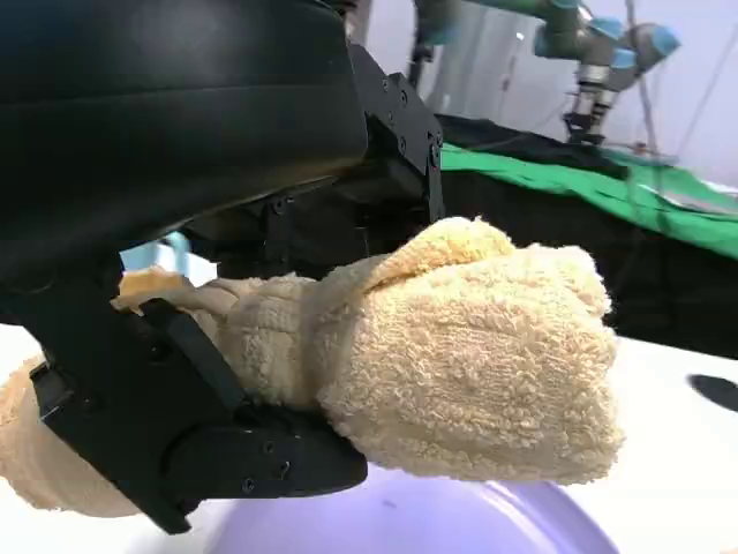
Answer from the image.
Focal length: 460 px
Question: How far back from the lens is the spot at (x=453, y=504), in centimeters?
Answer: 25.4 centimeters

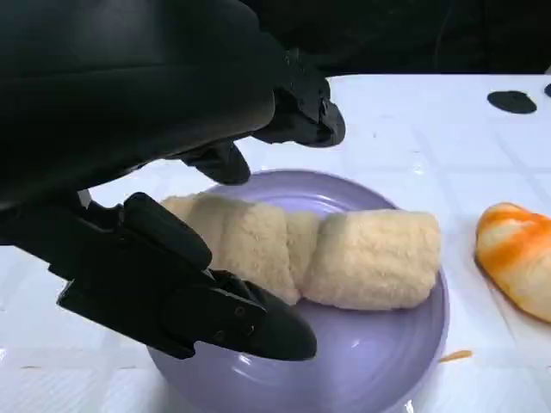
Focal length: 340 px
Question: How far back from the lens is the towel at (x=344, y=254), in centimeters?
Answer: 18.9 centimeters

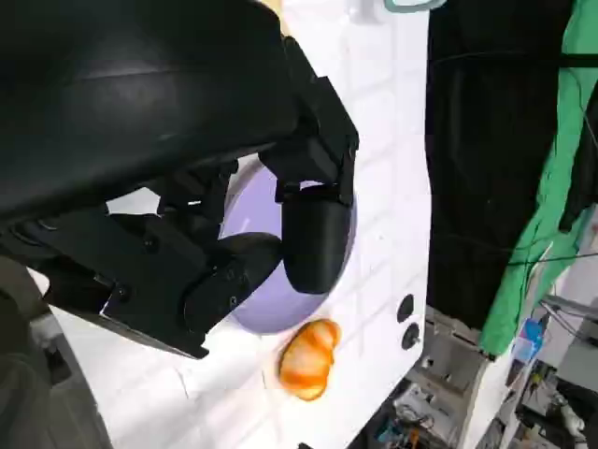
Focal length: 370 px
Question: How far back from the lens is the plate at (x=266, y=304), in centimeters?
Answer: 39.3 centimeters

